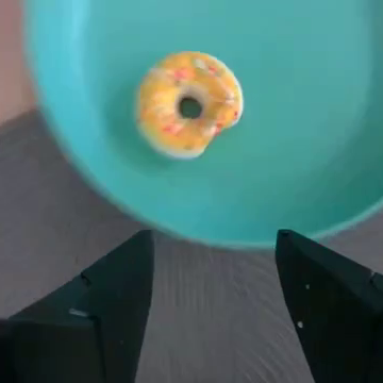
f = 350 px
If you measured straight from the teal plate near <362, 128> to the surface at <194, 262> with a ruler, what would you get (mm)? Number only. 109
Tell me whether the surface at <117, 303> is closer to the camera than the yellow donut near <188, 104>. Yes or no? yes
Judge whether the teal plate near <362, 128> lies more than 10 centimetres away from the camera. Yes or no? yes
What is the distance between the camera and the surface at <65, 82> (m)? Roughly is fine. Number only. 0.16
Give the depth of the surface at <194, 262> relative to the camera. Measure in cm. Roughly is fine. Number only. 18
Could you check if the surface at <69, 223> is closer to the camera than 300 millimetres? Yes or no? yes
